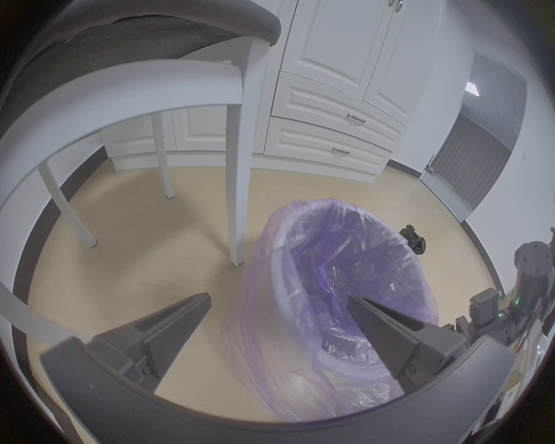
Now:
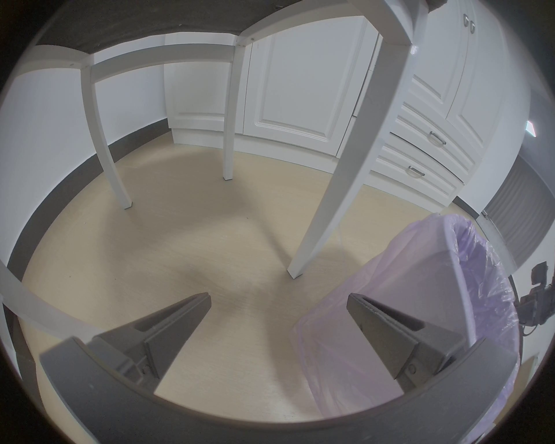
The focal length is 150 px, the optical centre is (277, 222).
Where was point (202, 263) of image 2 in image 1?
[166, 273]
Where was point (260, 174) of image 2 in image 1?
[198, 185]
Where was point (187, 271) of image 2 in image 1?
[157, 282]
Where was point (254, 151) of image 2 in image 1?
[190, 163]
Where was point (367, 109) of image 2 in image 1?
[229, 155]
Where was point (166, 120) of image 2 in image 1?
[103, 149]
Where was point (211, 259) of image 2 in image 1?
[172, 268]
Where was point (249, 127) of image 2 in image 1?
[180, 143]
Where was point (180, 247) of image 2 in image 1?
[146, 266]
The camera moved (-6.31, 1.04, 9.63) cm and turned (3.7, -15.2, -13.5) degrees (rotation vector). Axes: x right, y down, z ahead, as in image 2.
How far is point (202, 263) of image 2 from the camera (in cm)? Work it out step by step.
Same point in image 1: (166, 273)
Lens distortion: too large to triangulate
Depth ~ 27.2 cm
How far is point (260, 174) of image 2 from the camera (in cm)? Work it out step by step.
Same point in image 1: (198, 185)
Lens distortion: too large to triangulate
Depth ~ 53.2 cm
